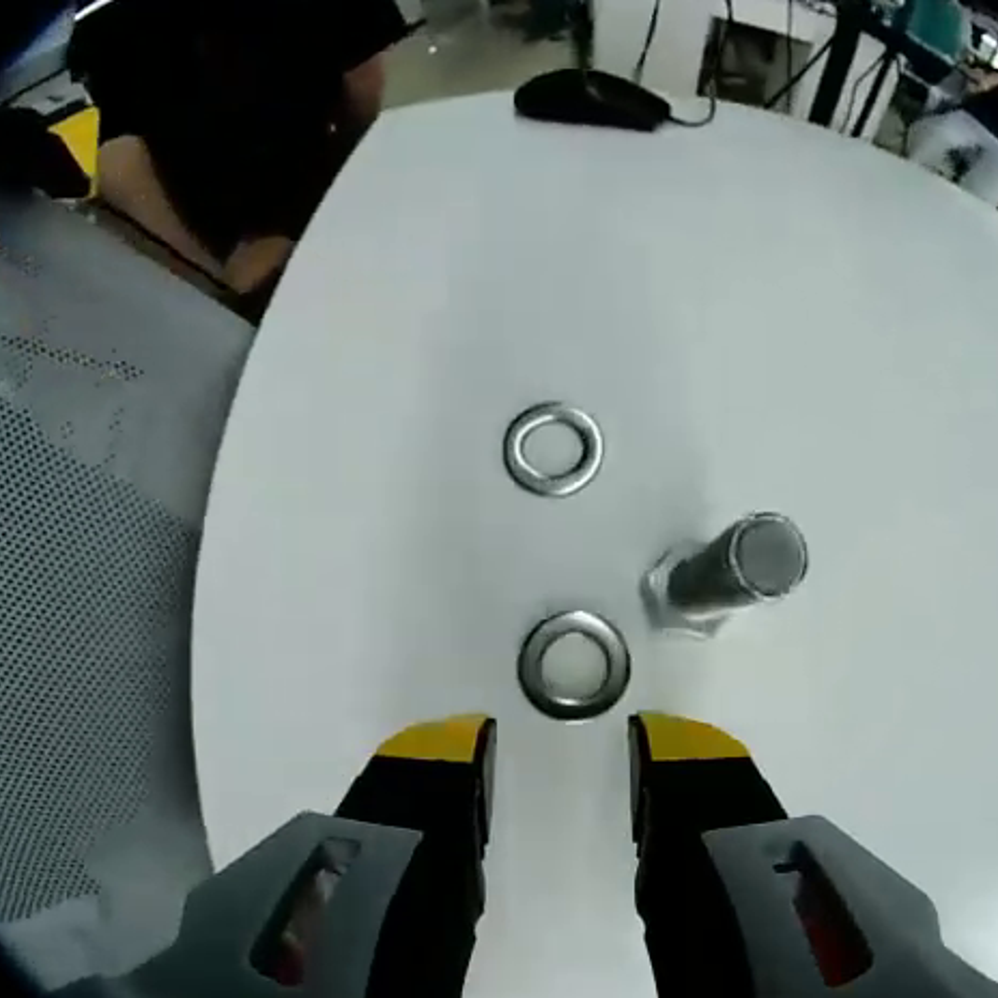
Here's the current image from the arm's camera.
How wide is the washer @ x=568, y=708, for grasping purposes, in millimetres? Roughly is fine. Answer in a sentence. The washer @ x=568, y=708 is roughly 36 millimetres across.
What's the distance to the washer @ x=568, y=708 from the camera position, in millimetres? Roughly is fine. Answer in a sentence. The camera is separated from the washer @ x=568, y=708 by 137 millimetres.
